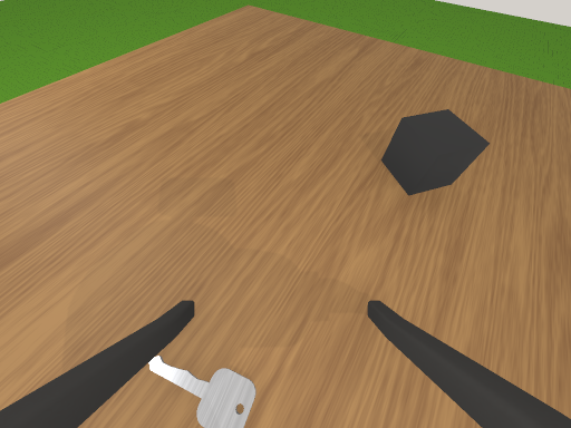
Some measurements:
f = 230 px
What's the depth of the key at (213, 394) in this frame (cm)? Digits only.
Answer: 11.3
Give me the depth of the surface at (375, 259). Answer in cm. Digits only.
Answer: 15.9
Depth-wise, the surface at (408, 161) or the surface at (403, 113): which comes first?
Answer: surface at (408, 161)
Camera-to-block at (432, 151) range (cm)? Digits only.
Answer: 16.0
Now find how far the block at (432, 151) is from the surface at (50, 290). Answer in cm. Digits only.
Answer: 26.3
